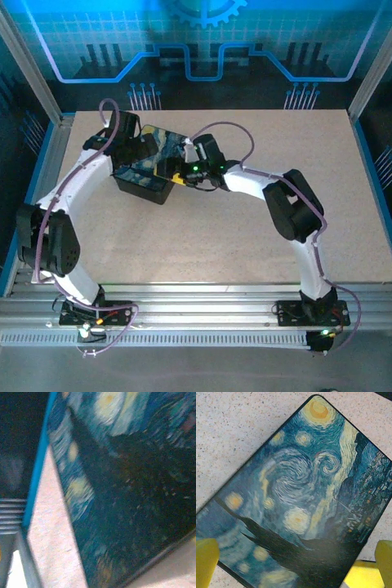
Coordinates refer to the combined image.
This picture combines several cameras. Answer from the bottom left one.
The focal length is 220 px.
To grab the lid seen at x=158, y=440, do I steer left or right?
The lid seen at x=158, y=440? right.
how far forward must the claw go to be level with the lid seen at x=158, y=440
Looks like 2.1 cm.
